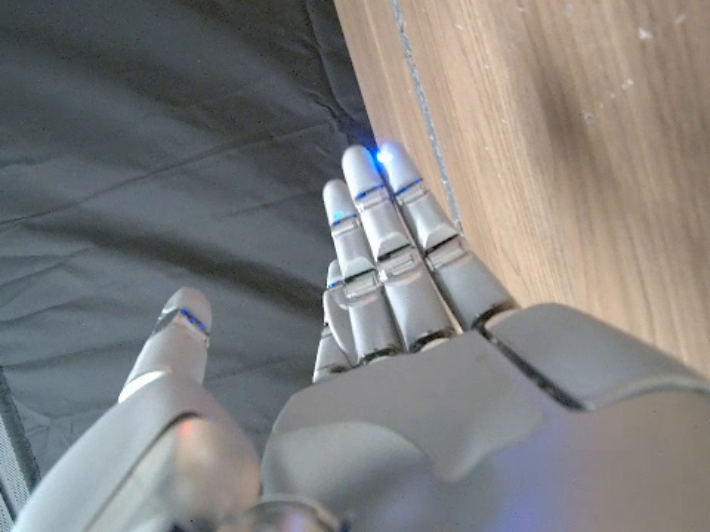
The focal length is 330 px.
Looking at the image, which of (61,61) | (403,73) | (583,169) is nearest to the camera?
(583,169)

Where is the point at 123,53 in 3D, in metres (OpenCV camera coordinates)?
(-0.432, -0.362, 0.590)

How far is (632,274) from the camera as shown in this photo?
165 mm

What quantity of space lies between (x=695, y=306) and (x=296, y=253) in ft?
1.82

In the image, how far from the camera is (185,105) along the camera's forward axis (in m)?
0.60

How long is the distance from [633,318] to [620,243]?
3.6 centimetres

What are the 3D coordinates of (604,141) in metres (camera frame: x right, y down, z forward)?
(0.111, -0.052, 0.159)

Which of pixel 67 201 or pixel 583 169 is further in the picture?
pixel 67 201

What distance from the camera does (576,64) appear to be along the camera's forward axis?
16.1cm

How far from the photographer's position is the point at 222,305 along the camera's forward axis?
63.0 cm

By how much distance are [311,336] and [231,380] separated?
18.1 cm

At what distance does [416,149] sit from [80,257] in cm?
65.1

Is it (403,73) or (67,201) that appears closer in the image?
(403,73)

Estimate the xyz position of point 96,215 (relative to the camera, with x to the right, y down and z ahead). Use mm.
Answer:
(-500, -91, 602)

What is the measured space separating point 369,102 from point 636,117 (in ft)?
1.55

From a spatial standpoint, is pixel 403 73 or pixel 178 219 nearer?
pixel 403 73

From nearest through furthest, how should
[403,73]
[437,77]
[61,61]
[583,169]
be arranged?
1. [583,169]
2. [437,77]
3. [403,73]
4. [61,61]

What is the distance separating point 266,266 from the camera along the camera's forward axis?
2.079 feet

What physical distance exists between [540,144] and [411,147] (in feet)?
0.76

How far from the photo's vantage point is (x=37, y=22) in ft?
1.89

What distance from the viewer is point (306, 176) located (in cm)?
62.8

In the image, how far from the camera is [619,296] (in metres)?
0.18

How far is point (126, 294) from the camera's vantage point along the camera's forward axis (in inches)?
24.21
